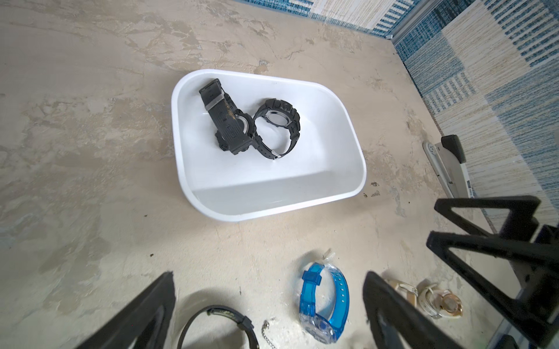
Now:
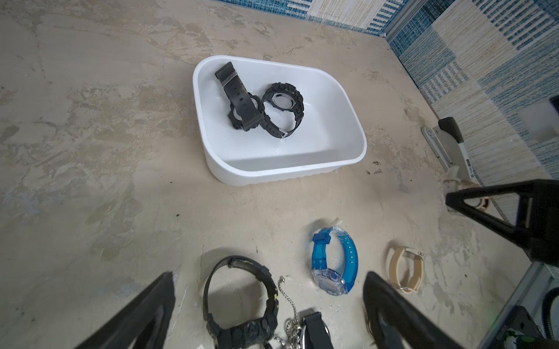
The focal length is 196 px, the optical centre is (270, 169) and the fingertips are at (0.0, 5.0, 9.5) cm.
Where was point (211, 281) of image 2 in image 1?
[187, 332]
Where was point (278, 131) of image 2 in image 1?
[270, 154]
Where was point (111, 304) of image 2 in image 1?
out of view
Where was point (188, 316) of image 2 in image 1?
out of view
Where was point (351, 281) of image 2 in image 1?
[340, 325]
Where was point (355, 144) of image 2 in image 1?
[354, 172]
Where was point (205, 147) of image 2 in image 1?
[180, 184]
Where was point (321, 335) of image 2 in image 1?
out of view
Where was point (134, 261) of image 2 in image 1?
[98, 313]
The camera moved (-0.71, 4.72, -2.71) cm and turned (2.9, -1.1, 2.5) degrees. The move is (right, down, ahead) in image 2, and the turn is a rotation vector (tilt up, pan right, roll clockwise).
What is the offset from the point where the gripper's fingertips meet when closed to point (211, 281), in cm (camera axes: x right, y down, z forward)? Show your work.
Same point in image 1: (187, 332)
Lens distortion: small
Without the rotation = (187, 332) rotated by (-2.9, 1.1, -2.5) degrees = (195, 352)
Shift in y = 352 - 281 = 71 px
Pixels from centre = 352 - 169 = 183 px
Depth = (focal length × move down - pixels from centre × move ahead) / shift = (196 × 4.72 - 183 × (-2.71)) / 71 = (925.12 - (-495.93)) / 71 = 1421.05 / 71 = 20.0 cm
Right of the camera ≈ -5.9 cm
Down from the camera ≈ 10.8 cm
From the fingertips = (right, down, depth) - fingertips = (-5.9, 10.8, 20.0) - (0.0, 5.0, 9.5) = (-5.9, 5.8, 10.5) cm
Between the fingers? no
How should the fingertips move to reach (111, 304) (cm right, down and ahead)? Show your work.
Same point in image 1: out of view, so can't triangulate
Estimated depth ≈ 17.4 cm
Right of the camera ≈ -14.1 cm
Down from the camera ≈ 11.4 cm
From the fingertips = (right, down, depth) - fingertips = (-14.1, 11.4, 17.4) - (0.0, 5.0, 9.5) = (-14.1, 6.4, 7.9) cm
Between the fingers? no
